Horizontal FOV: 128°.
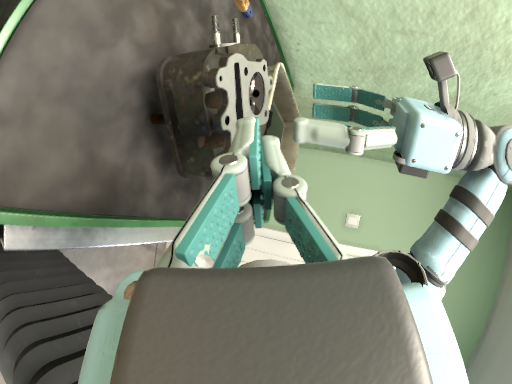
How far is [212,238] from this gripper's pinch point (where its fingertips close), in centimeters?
7.1

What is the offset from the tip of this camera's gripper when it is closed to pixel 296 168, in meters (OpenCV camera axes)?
(0.255, -0.132, 1.302)

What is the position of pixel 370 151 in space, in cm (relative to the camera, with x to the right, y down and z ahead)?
(64.6, -22.8, 116.6)

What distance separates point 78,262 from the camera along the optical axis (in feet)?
3.088

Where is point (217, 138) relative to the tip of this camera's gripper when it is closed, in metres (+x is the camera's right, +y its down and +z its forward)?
(-0.036, -0.029, 0.062)

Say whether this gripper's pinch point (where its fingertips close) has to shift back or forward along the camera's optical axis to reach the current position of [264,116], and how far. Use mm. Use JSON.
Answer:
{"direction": "forward", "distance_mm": 125}

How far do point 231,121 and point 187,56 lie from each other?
0.068 m

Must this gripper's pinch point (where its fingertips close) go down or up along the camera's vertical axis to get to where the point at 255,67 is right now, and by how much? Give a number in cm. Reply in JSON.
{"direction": "up", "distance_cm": 10.7}

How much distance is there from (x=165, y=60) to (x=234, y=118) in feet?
0.262

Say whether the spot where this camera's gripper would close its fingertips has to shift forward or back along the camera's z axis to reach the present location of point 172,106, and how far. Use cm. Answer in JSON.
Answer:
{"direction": "forward", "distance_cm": 4.6}

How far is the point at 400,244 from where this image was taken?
117.6cm

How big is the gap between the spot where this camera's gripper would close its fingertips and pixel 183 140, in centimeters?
9.5

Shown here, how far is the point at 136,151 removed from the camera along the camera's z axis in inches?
7.73

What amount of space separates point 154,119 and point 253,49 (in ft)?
0.417

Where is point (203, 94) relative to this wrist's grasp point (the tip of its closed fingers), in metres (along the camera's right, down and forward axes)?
(-0.042, -0.056, 0.027)

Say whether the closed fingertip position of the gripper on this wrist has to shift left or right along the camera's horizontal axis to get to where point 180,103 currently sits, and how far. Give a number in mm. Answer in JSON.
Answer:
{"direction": "left", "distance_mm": 63}

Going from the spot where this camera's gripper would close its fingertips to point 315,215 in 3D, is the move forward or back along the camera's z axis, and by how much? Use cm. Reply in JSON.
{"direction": "back", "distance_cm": 4.5}

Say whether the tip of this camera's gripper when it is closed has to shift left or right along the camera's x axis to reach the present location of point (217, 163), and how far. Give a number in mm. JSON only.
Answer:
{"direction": "left", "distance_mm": 17}

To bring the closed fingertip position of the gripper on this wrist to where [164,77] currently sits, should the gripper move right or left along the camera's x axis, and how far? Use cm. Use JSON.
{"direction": "left", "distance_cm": 7.8}

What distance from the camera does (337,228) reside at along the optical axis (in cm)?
131.3
